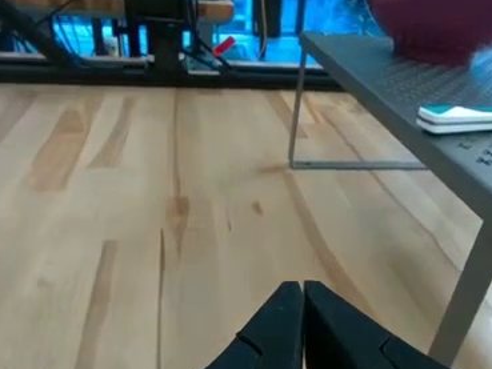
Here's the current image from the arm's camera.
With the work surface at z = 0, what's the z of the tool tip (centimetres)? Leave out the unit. 13.0
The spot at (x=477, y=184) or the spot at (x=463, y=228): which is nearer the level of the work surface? spot at (x=463, y=228)
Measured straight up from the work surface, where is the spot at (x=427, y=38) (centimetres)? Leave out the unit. 15.6
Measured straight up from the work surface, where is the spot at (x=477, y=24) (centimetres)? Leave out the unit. 17.0
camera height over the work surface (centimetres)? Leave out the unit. 20.5
